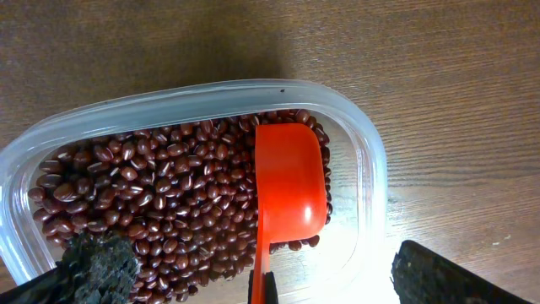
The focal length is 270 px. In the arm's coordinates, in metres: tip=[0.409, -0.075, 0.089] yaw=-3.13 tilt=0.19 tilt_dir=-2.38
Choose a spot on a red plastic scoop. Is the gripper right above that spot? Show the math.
Red plastic scoop: at (289, 174)
Going straight down, the gripper lands at: (253, 189)
Offset right in the picture ≈ 0.015 m
Offset up in the picture ≈ 0.016 m
Picture right, in the arm's axes = (cos(yaw), sin(yaw)) = (cos(-3.13), sin(-3.13)) = (-1.000, -0.012)
Picture up, in the arm's axes = (-sin(yaw), cos(yaw)) = (0.012, -1.000)
Move = offset right × picture right + offset up × picture up = 0.015 × (-1.000, -0.012) + 0.016 × (0.012, -1.000) = (-0.015, -0.016) m
Target = tip + move = (0.409, -0.075) + (-0.015, -0.016) = (0.394, -0.091) m
Distance to move = √((-0.015)² + (-0.016)²) = 0.022 m
Lined up (within 0.02 m)? 0.022 ≥ 0.02, so no
